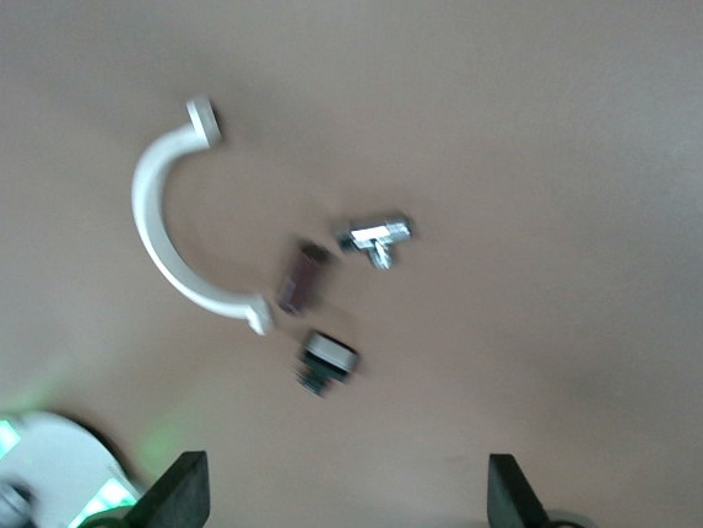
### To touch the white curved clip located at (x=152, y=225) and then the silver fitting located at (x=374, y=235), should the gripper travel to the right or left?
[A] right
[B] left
[A] right

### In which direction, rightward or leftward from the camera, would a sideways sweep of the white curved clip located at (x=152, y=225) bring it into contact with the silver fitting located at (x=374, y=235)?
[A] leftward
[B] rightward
[B] rightward

